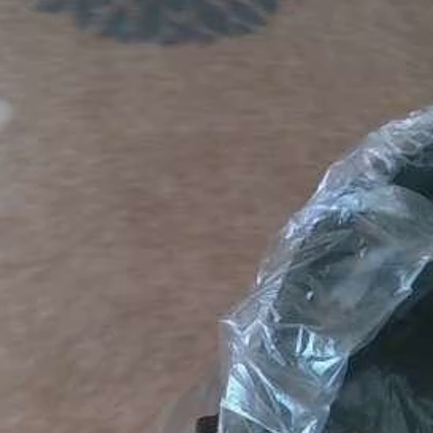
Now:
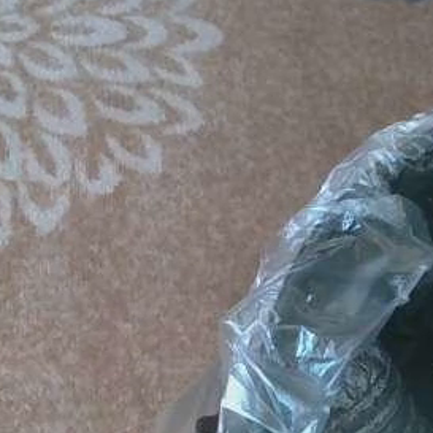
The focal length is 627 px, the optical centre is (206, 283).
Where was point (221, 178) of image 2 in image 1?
[19, 265]
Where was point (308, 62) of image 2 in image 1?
[103, 125]
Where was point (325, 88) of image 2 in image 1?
[124, 149]
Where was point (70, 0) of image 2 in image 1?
out of view
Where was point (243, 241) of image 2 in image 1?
[49, 330]
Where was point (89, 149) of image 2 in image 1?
out of view
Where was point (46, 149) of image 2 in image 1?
out of view
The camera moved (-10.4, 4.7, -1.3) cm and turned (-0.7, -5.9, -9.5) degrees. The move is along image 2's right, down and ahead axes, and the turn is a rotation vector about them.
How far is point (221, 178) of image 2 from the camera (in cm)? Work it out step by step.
Match in image 1: (19, 265)
Lens distortion: small
With the camera's turn undone = (19, 265) rotated by (0.7, 5.9, 9.5) degrees = (93, 233)
Parallax in x = 93 − 221 = -128 px
Pixels from centre = 93 − 206 = -113 px
Depth = (focal length × move right − pixels from centre × move ahead) ÷ parallax = (627 × (-10.4) − (-113) × (-1.3)) ÷ (-128) = (-6520.8 − 146.9) ÷ (-128) = -6667.7 ÷ (-128) = 52.1 cm
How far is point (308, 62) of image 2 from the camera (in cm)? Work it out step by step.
Match in image 1: (103, 125)
Lens distortion: small
With the camera's turn undone = (103, 125) rotated by (0.7, 5.9, 9.5) degrees = (196, 109)
Parallax in x = 196 − 308 = -112 px
Pixels from centre = 196 − 206 = -10 px
Depth = (focal length × move right − pixels from centre × move ahead) ÷ parallax = (627 × (-10.4) − (-10) × (-1.3)) ÷ (-112) = (-6520.8 − 13) ÷ (-112) = -6533.8 ÷ (-112) = 58.3 cm
